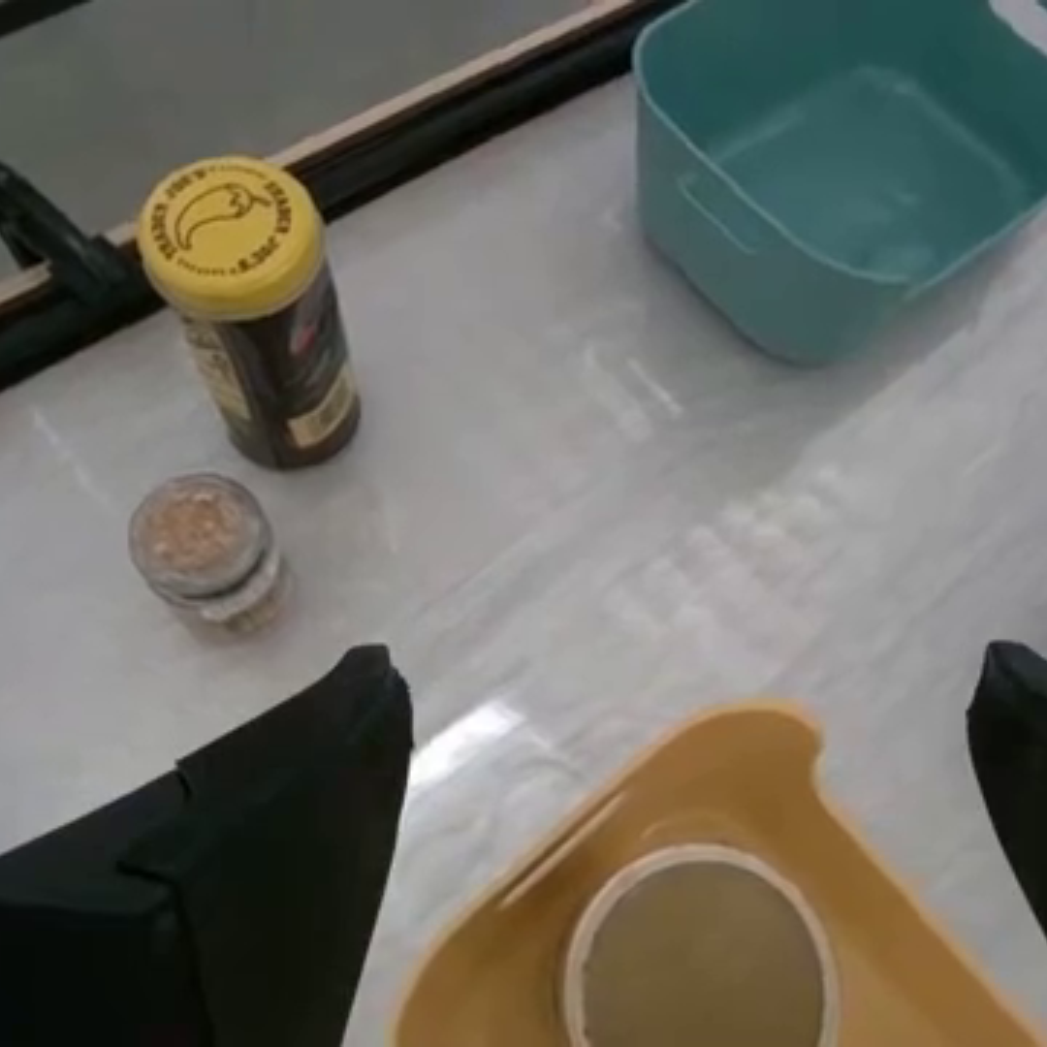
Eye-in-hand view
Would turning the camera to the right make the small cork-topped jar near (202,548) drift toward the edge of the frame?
Yes
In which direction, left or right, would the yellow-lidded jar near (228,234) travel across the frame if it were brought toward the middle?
Right
